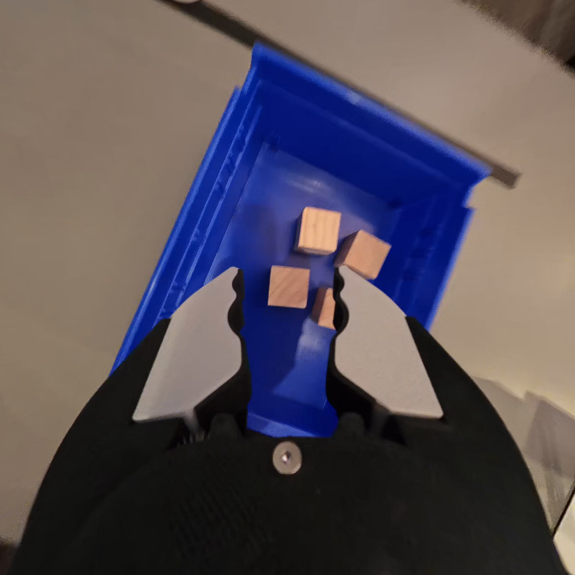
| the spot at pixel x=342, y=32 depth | 11 inches. |
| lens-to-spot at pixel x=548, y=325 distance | 13 inches. |
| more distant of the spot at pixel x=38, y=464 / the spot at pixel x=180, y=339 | The spot at pixel x=38, y=464. |
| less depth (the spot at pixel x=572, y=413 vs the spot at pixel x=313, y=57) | The spot at pixel x=313, y=57. |
